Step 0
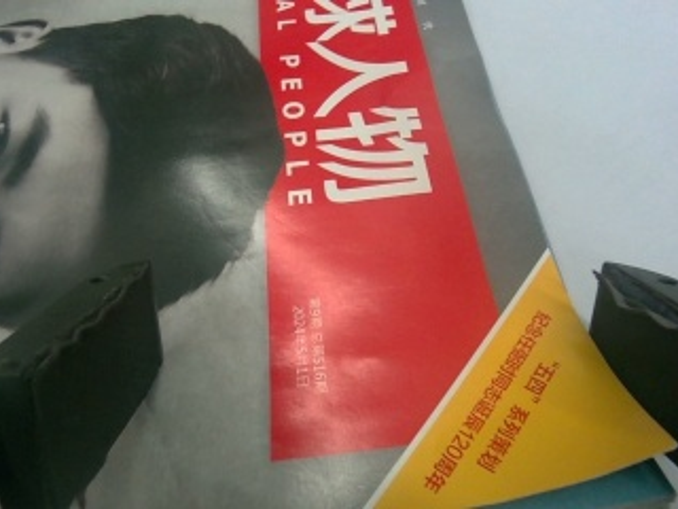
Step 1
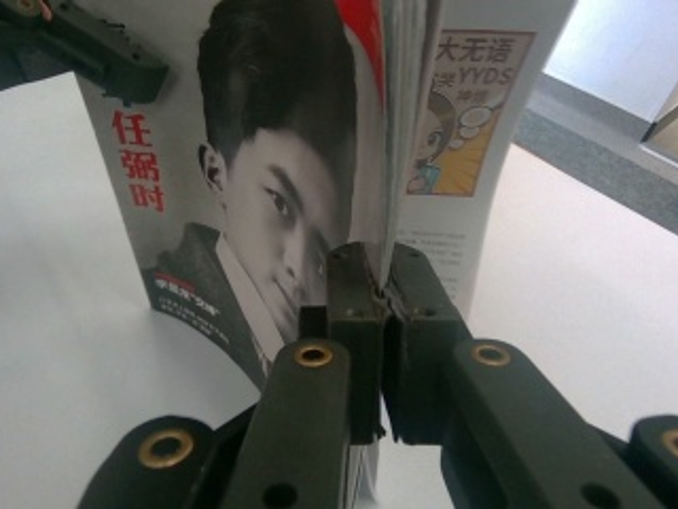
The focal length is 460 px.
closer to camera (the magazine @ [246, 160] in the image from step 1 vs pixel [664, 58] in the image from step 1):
The magazine @ [246, 160] in the image from step 1
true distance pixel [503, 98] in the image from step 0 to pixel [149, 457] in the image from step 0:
13 centimeters
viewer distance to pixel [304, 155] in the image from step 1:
13 centimeters
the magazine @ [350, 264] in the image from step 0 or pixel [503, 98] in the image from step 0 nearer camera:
The magazine @ [350, 264] in the image from step 0
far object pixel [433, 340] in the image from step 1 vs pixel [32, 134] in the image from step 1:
Pixel [32, 134] in the image from step 1
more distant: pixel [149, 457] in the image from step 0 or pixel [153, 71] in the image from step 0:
Pixel [153, 71] in the image from step 0
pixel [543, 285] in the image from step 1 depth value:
34 centimeters
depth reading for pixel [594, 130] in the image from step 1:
168 centimeters
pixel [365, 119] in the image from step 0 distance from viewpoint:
13 centimeters
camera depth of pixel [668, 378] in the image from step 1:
29 centimeters
